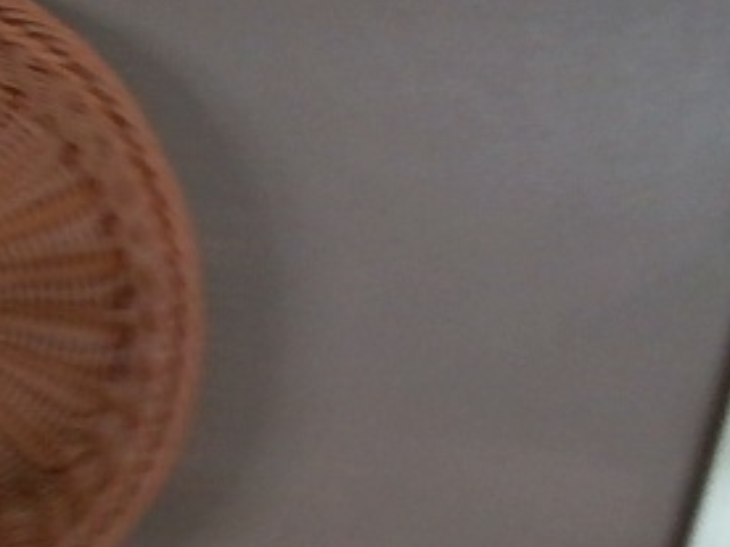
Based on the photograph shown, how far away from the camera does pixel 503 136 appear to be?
0.467 meters

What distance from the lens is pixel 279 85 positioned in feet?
1.505

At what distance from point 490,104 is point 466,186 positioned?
0.117ft

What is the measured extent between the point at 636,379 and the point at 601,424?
0.081 ft

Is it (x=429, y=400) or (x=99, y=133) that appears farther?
(x=429, y=400)

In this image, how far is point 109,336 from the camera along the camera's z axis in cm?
44.8

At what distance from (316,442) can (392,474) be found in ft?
0.126

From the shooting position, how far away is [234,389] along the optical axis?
0.469 m

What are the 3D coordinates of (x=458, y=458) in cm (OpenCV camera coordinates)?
(4.2, 8.6, 47.9)

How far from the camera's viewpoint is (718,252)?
47.6cm

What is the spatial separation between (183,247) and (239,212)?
56 millimetres

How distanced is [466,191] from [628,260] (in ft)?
0.250

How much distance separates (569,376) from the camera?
0.478 meters

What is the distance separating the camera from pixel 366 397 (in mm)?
473

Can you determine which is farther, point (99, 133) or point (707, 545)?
point (707, 545)

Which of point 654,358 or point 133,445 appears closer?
point 133,445

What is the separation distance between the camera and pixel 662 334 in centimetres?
47.8

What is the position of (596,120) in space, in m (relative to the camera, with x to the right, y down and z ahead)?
(0.096, -0.064, 0.468)

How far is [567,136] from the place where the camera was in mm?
468

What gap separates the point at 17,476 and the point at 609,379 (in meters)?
0.273

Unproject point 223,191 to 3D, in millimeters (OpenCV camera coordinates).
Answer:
(-64, -36, 461)
